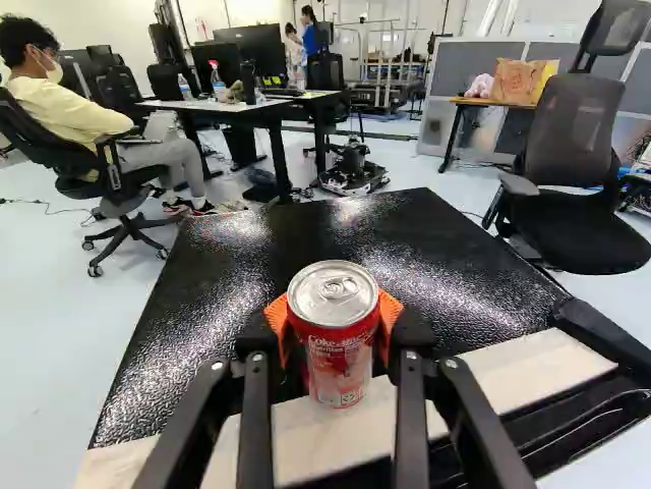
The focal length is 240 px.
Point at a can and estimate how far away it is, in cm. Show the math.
Pixel: (333, 294)
Edges: (296, 334), (373, 334)
Span in the image = 373 − 296 = 77 px
Physical span ≈ 4.3 cm
Depth = focal length × physical span ÷ span in the image = 240 × 4.3 ÷ 77 = 13.4 cm
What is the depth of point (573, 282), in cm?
139.0
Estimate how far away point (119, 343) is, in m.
1.114
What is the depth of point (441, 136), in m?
3.010
